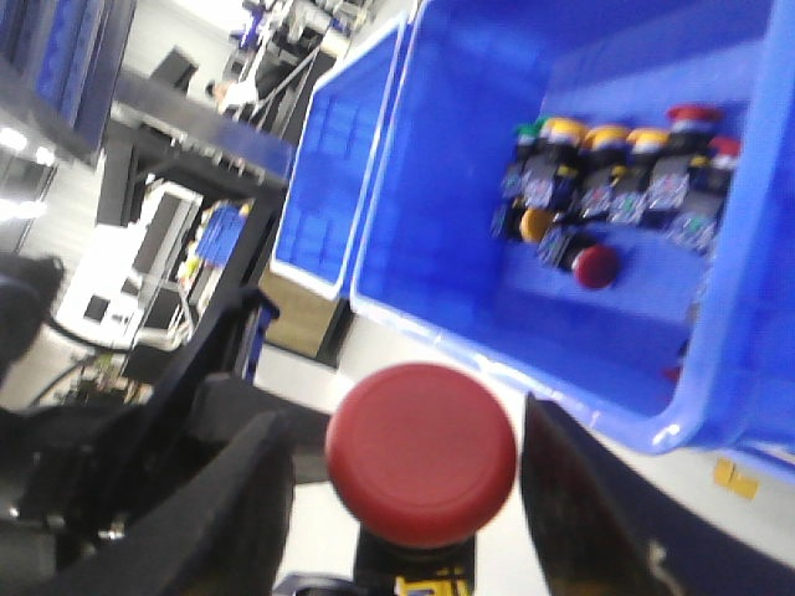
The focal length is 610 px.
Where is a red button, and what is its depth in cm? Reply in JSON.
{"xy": [420, 446], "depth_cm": 10.9}
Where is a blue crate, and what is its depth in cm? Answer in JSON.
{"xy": [318, 241], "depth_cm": 100.4}
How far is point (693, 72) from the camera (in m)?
0.441
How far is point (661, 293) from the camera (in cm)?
44.3
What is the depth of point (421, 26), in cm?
60.5
